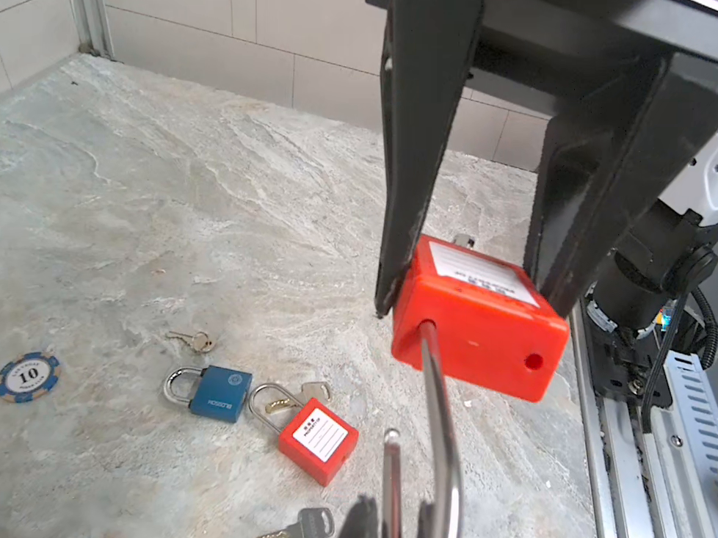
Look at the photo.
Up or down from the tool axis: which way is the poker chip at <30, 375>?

To aim directly at the poker chip at <30, 375>, the end effector must shift, in its own frame, down.

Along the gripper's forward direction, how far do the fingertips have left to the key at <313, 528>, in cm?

Roughly 15 centimetres ahead of the tips.

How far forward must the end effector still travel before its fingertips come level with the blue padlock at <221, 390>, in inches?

Roughly 9 inches.

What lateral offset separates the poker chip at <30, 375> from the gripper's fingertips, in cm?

For the poker chip at <30, 375>: 27 centimetres to the left.

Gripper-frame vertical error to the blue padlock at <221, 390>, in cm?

The TCP, moving up or down in the gripper's frame to center on the blue padlock at <221, 390>, needs to go 17 centimetres down.

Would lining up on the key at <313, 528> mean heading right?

Nope.

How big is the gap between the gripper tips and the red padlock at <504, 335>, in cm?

That's about 4 centimetres.

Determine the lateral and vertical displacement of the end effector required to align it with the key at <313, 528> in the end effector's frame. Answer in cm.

The in-plane displacement from the gripper axis to the key at <313, 528> amounts to 5 centimetres to the left and 22 centimetres down.

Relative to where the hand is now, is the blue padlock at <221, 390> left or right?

Should be left.

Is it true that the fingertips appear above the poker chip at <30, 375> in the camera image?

Nope.

